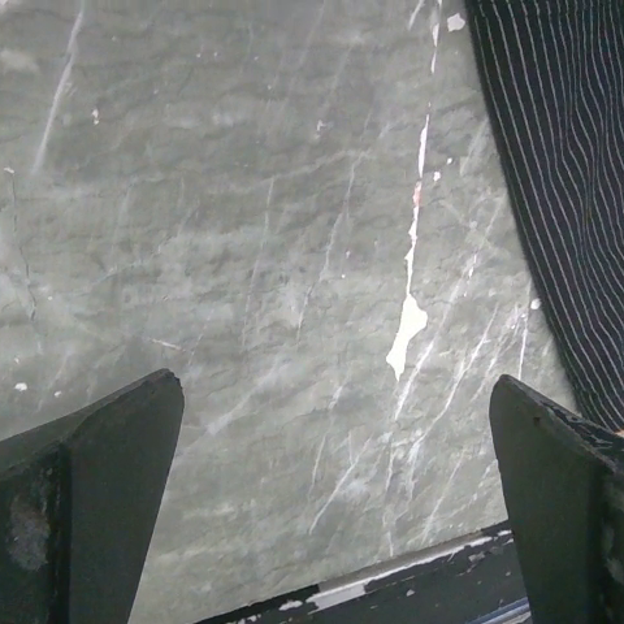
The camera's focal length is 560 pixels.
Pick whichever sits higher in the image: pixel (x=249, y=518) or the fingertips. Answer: The fingertips are higher in the image.
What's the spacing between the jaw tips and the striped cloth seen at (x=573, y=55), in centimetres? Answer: It measures 20.7 centimetres.
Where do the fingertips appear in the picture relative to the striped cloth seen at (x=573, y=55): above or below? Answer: In the picture, the fingertips are below the striped cloth seen at (x=573, y=55).
